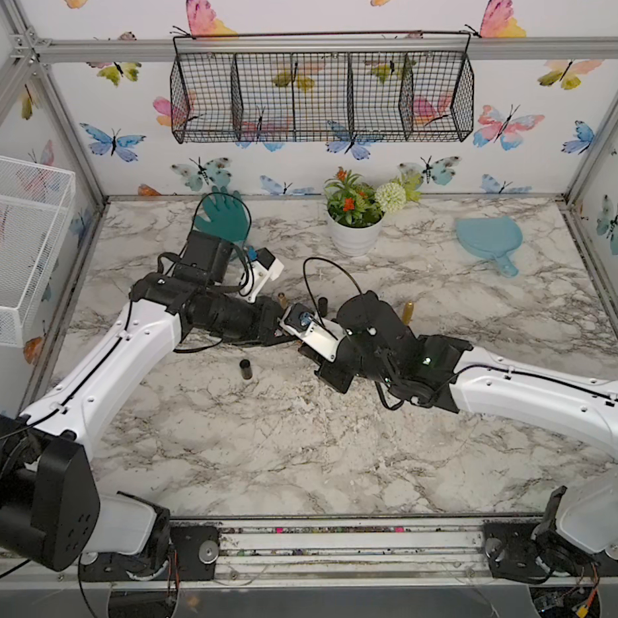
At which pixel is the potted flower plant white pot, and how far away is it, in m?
(356, 209), 1.005 m
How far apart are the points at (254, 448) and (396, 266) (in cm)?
48.2
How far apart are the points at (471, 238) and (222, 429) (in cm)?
68.0
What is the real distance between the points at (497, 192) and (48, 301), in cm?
109.0
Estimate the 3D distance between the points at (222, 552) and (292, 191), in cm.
79.6
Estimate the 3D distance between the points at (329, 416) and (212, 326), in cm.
33.4
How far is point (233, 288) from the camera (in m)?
0.714
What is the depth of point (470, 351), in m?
0.577
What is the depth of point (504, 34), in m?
0.954
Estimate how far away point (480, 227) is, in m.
1.176
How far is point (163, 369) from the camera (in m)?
0.949
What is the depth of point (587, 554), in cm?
62.8
